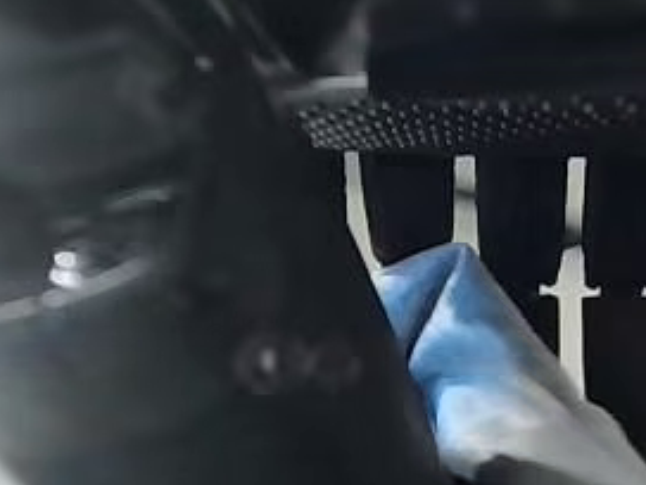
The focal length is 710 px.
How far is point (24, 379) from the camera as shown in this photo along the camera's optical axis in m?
0.059

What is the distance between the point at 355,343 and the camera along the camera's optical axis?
61mm

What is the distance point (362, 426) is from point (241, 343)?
13 mm

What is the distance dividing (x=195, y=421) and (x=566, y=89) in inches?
1.71

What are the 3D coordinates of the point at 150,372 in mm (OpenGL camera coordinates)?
(-13, -10, -57)

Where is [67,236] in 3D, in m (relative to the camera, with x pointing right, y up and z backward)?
(-0.019, 0.000, -0.061)

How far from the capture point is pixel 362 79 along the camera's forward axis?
70 millimetres

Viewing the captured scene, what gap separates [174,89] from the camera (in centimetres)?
5.8

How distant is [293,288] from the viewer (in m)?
0.059

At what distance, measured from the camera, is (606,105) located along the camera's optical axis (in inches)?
2.90

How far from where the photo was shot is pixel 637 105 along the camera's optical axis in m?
0.073

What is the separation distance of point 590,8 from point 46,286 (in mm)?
47

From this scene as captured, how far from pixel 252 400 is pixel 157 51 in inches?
1.02

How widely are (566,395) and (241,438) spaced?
0.155ft

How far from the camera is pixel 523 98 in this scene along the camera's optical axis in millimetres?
69

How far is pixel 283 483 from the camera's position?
60 mm

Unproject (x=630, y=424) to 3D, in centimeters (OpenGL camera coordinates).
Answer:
(5.8, -3.4, -12.5)
